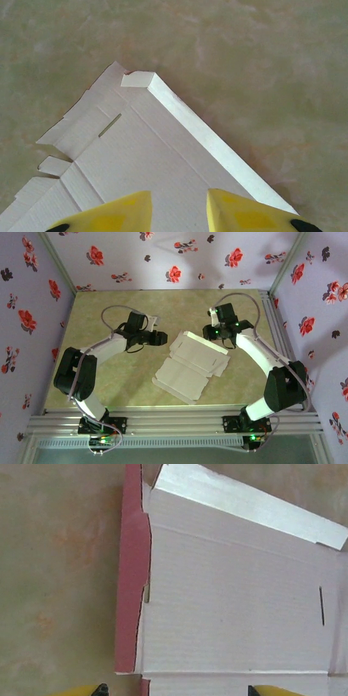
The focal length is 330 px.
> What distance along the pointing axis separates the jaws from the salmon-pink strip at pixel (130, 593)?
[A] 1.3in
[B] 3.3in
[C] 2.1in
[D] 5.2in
[B]
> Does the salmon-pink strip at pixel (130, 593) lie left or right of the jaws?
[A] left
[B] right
[A]
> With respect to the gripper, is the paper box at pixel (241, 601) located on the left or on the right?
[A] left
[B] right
[B]
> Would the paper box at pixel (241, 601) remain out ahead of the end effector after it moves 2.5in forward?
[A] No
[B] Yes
[B]
